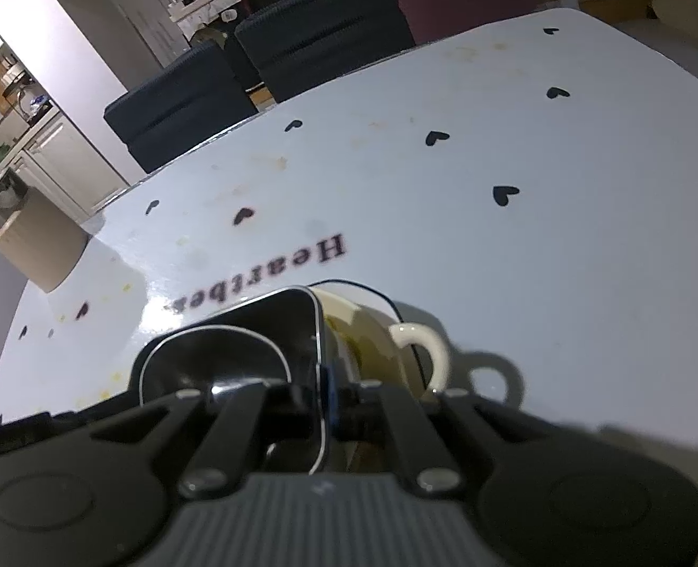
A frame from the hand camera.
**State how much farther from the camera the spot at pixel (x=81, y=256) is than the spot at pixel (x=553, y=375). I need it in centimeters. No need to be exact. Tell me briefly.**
I'd say 35 cm.

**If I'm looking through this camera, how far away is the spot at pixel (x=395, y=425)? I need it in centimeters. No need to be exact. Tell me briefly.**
Roughly 8 cm.

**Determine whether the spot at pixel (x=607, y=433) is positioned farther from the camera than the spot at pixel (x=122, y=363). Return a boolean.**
false

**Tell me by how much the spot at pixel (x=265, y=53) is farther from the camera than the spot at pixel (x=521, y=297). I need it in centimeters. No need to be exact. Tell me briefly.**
Roughly 50 cm farther from the camera.

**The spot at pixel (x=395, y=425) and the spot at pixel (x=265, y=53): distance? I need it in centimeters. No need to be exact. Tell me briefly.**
Around 89 cm.

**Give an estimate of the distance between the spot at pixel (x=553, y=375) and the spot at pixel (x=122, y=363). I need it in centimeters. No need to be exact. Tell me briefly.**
41 cm

